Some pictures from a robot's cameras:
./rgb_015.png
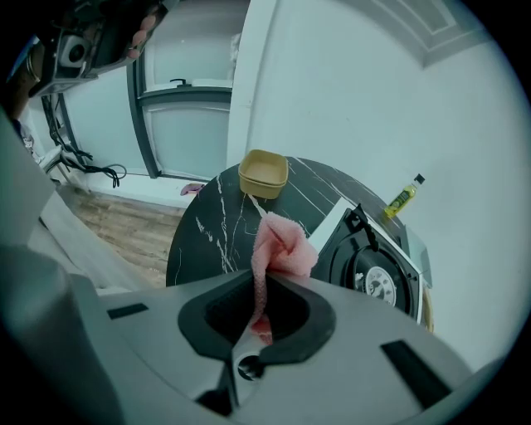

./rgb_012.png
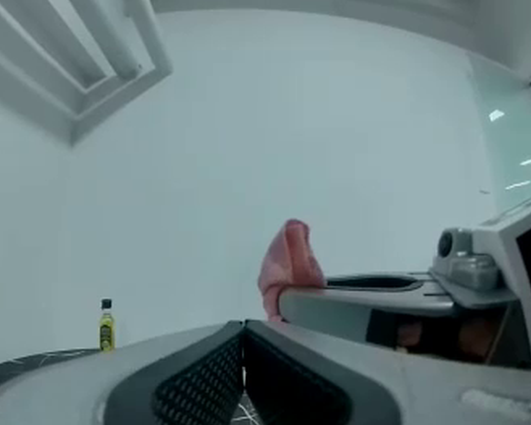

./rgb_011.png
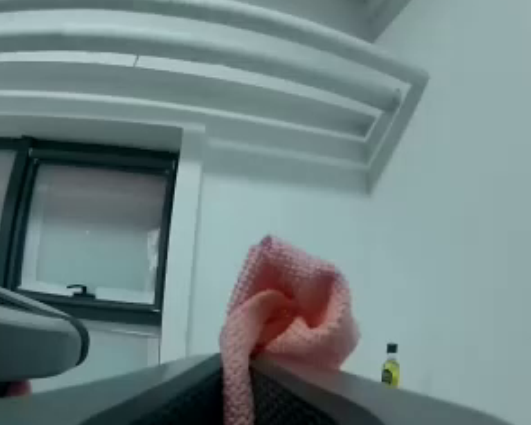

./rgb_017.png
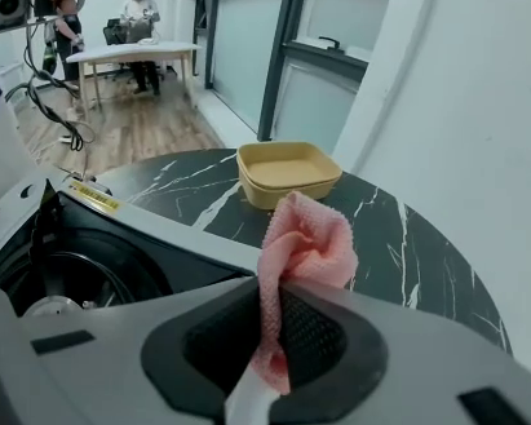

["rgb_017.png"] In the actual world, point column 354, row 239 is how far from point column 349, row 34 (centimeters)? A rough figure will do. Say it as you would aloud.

one hundred thirteen centimetres

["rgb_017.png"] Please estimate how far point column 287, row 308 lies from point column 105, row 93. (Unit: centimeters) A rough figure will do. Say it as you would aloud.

three hundred sixty-seven centimetres

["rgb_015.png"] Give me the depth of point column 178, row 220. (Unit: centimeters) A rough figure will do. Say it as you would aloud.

one hundred centimetres

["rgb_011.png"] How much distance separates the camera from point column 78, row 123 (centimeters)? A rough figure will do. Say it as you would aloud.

one hundred fifteen centimetres

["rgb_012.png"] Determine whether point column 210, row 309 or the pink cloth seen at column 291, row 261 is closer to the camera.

the pink cloth seen at column 291, row 261

